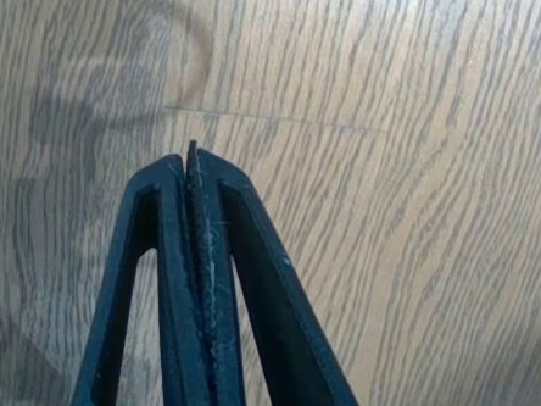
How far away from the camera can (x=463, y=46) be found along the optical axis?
0.437m

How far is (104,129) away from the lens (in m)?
0.429

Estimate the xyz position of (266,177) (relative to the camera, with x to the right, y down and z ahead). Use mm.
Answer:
(-5, -15, 453)

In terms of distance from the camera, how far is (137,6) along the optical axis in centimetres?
40.6

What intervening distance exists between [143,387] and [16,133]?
18.3 cm

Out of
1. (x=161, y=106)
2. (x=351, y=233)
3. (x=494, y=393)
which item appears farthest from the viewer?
(x=494, y=393)

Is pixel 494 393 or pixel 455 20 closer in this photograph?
pixel 455 20

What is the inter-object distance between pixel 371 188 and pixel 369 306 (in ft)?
0.257

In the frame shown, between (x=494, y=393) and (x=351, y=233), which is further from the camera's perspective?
(x=494, y=393)

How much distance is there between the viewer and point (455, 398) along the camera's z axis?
0.532 metres

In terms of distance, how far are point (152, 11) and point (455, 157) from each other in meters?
0.187

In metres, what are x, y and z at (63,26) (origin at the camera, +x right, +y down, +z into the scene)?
(-0.111, -0.095, 0.405)

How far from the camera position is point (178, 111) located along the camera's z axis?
1.413ft

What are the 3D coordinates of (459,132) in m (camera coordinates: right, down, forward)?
(0.100, -0.039, 0.456)

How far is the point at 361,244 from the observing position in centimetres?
47.7

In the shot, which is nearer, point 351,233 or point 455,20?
point 455,20

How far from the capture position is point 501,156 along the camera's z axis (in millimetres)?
465

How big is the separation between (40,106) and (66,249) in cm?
8.9

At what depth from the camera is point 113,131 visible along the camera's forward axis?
0.431 m

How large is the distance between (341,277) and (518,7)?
17.6cm

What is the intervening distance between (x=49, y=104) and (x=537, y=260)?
11.82 inches

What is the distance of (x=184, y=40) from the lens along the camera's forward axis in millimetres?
416

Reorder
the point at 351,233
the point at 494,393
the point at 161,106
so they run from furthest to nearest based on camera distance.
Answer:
the point at 494,393, the point at 351,233, the point at 161,106
